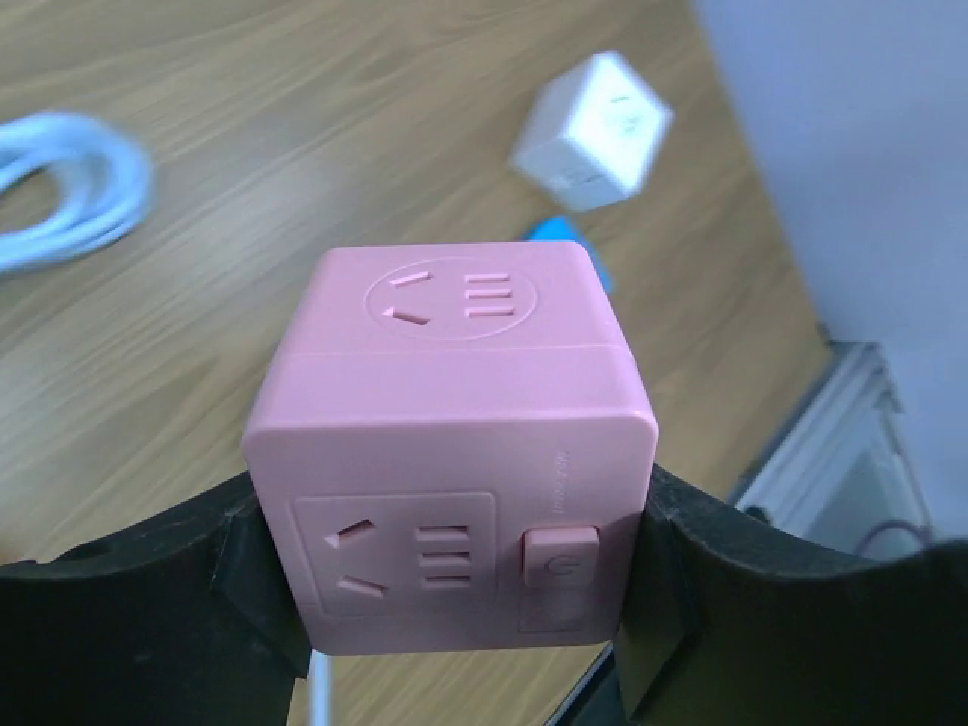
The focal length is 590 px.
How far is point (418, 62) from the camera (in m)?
0.335
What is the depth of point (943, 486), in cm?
63.2
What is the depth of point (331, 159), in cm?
31.2
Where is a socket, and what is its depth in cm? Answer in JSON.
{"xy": [451, 434], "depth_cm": 8.2}
